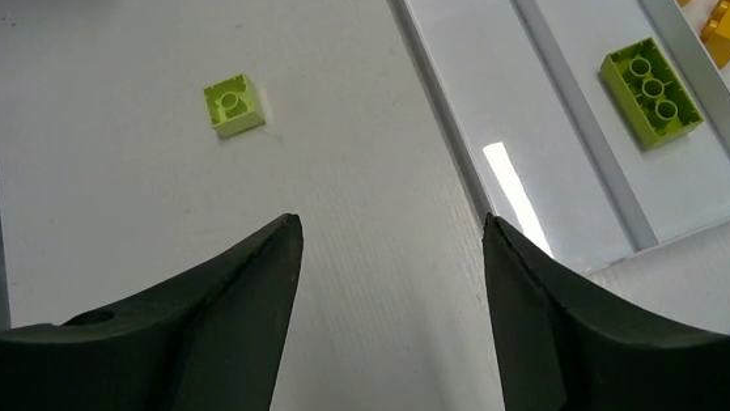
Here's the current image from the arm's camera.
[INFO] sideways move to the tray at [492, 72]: 5.9 centimetres to the right
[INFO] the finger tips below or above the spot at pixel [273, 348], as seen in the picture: above
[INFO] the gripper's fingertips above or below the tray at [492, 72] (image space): below
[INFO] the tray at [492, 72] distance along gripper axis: 19.6 centimetres
